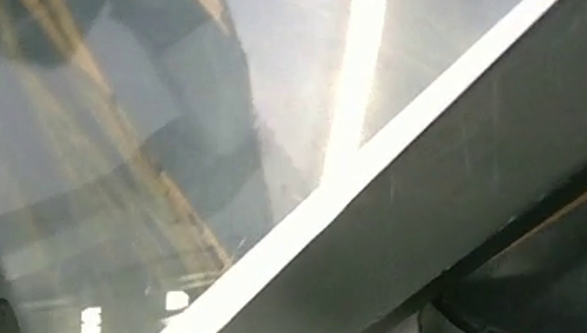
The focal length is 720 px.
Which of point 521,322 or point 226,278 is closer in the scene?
point 521,322

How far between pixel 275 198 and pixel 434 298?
0.054m

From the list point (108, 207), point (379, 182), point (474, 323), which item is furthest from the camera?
point (108, 207)

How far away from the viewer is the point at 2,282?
32.2 cm

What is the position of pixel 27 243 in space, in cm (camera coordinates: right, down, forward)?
(-11.3, 3.3, 29.5)

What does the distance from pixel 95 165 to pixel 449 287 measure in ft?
0.456

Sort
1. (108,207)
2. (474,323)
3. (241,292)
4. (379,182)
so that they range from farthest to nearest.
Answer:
(108,207)
(241,292)
(379,182)
(474,323)

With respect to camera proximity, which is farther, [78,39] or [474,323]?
[78,39]

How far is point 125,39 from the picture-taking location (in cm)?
22.4

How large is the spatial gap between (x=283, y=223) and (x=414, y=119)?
50 millimetres

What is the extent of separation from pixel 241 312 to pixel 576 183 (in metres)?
0.090

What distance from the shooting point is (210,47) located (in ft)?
0.641

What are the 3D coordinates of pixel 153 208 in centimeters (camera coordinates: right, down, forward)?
(-4.4, 1.3, 22.1)

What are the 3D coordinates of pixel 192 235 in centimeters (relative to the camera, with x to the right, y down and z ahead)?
(-3.0, 2.0, 20.8)

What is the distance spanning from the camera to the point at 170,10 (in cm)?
20.7

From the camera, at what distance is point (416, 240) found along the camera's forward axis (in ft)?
0.476

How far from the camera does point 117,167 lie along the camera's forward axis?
0.768ft

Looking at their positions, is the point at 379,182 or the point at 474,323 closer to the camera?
the point at 474,323

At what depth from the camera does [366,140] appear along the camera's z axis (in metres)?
0.163

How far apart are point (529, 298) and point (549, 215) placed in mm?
17

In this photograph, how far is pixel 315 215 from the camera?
0.176 meters

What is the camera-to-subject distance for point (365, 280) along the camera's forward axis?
15.5 centimetres

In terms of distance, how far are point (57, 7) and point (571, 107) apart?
18.9cm
